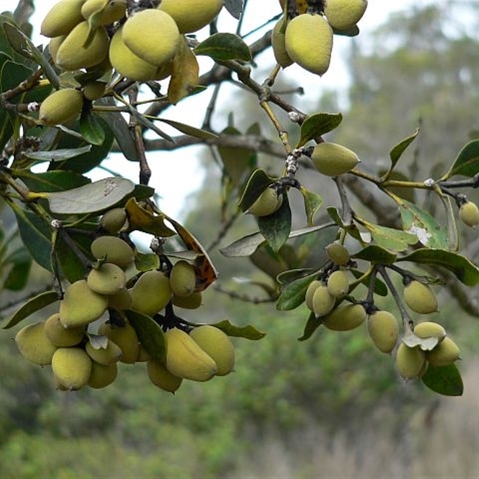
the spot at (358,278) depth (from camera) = 0.751 m
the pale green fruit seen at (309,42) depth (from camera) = 0.642 m
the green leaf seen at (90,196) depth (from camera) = 0.660 m
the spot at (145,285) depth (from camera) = 0.672 m
